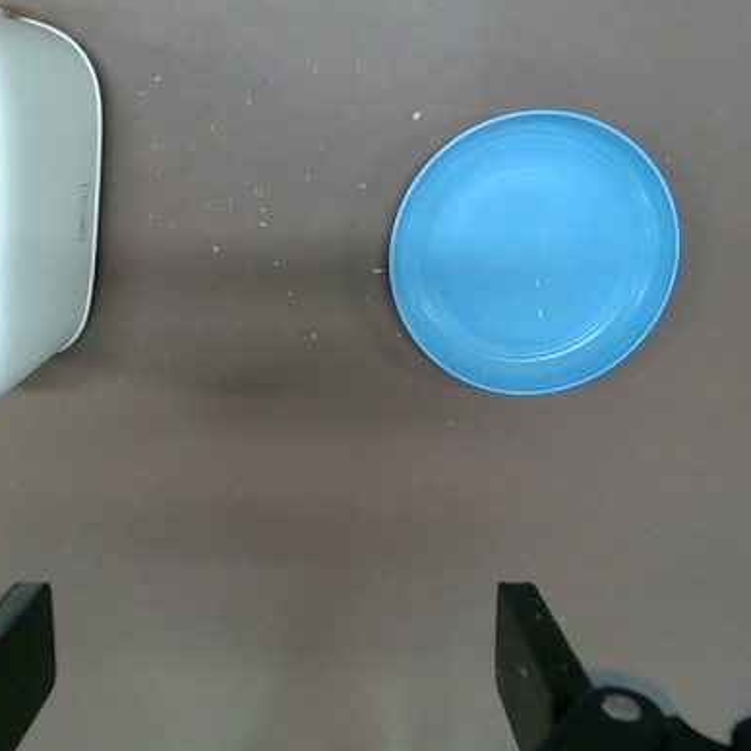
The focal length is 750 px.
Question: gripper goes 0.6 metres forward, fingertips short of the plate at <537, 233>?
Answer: No.

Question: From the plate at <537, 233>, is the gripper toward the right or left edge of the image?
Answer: left

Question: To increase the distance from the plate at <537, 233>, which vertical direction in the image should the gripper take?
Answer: down

